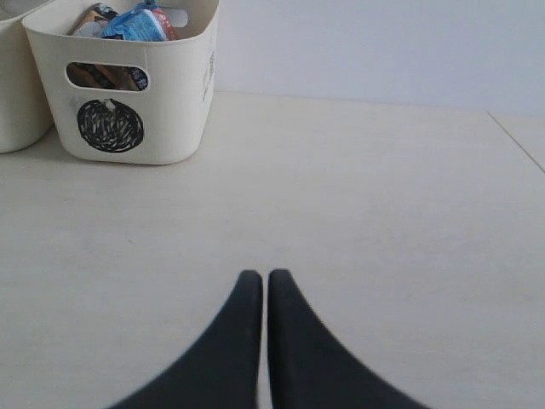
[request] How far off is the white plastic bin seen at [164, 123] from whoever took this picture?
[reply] Approx. 43.9 cm
